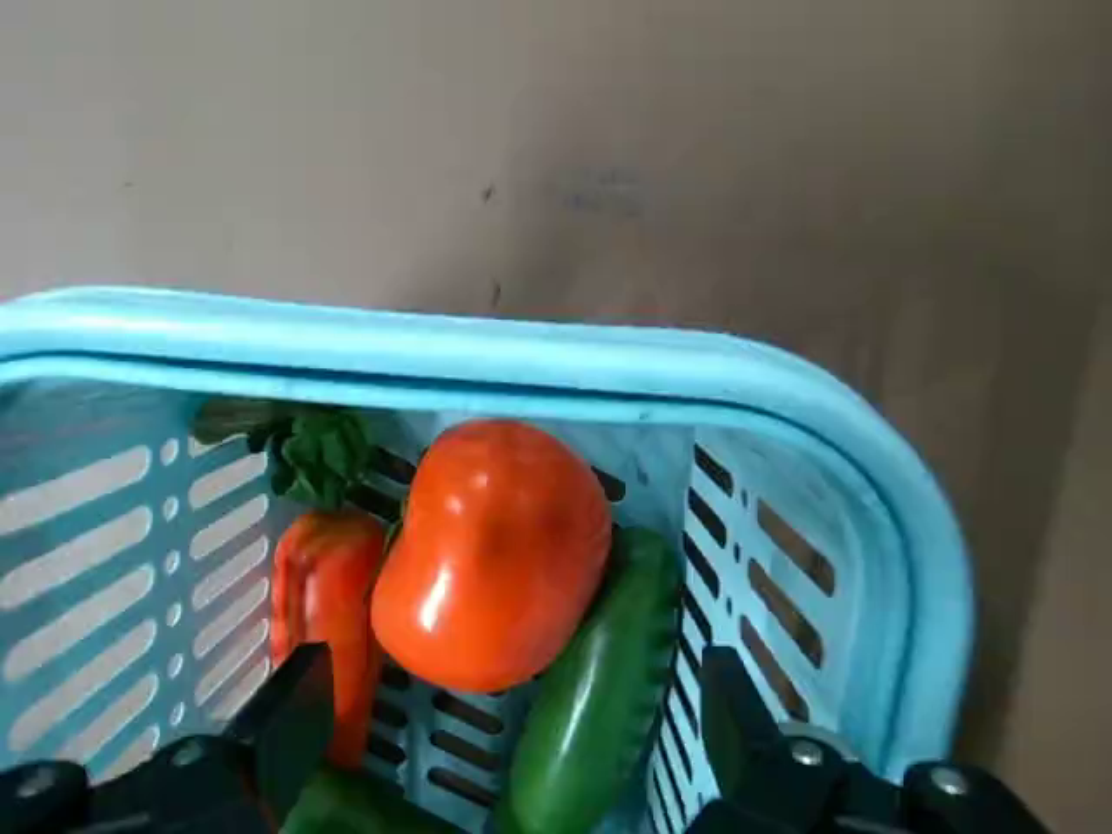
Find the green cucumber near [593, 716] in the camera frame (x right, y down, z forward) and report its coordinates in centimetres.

(1.2, 10.6, 23.8)

